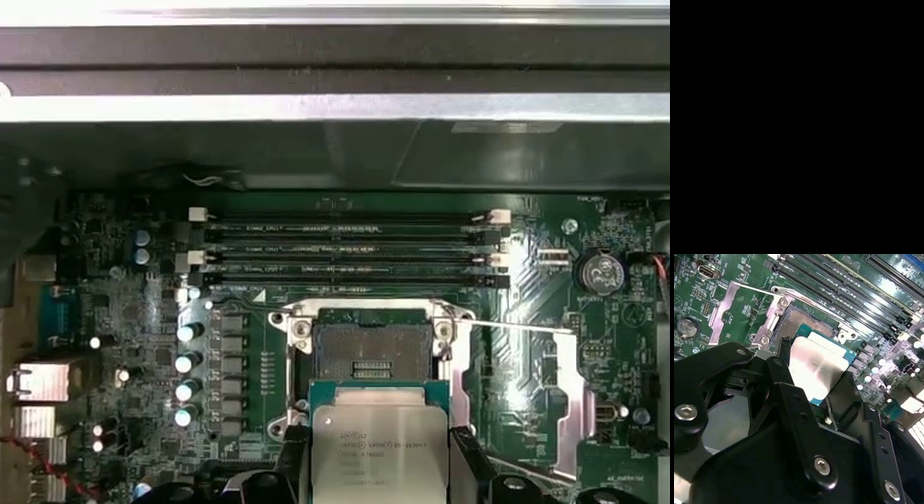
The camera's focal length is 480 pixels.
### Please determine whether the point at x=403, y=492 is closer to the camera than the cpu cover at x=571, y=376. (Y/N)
Y

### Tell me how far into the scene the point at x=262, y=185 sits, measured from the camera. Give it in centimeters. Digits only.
24.3

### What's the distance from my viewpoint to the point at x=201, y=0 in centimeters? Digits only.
26.6

